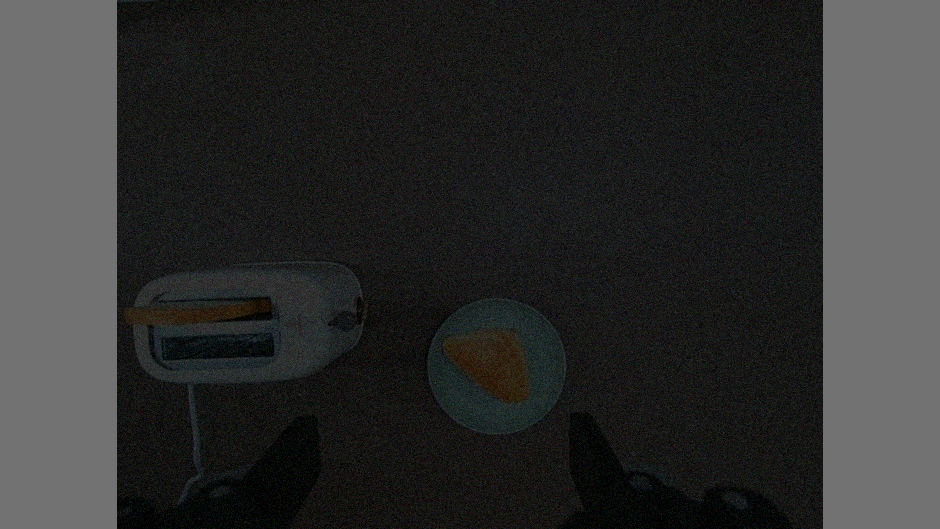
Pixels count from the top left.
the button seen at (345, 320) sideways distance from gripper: Left by 14.1 centimetres.
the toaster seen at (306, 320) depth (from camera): 47.0 centimetres.
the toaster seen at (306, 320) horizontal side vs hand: Left.
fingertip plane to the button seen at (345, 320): 33.3 centimetres.
